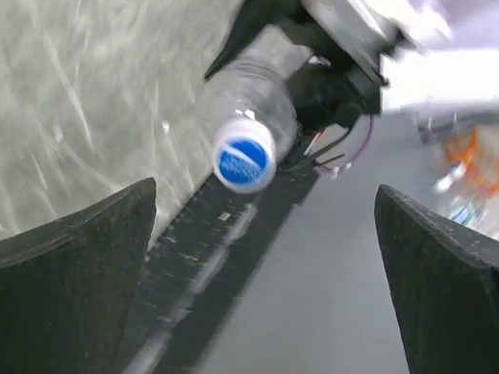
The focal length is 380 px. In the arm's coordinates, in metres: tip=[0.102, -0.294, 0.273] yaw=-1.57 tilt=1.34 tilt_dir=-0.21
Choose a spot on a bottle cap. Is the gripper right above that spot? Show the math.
Bottle cap: at (244, 147)
Going straight down, the gripper lands at: (76, 243)
Offset right in the image ≈ 0.005 m
Offset up in the image ≈ 0.026 m
Image right, in the arm's axes = (cos(yaw), sin(yaw)) = (cos(-1.57), sin(-1.57)) = (0.001, -1.000)
Image up, in the arm's axes = (-sin(yaw), cos(yaw)) = (1.000, 0.001)
Move = offset right × image right + offset up × image up = 0.005 × (0.001, -1.000) + 0.026 × (1.000, 0.001) = (0.026, -0.005) m
Target = tip + move = (0.102, -0.294) + (0.026, -0.005) = (0.128, -0.299) m
Length of the move = √(0.026² + (-0.005)²) = 0.026 m
Lined up (within 0.02 m)? 0.026 ≥ 0.02, so no
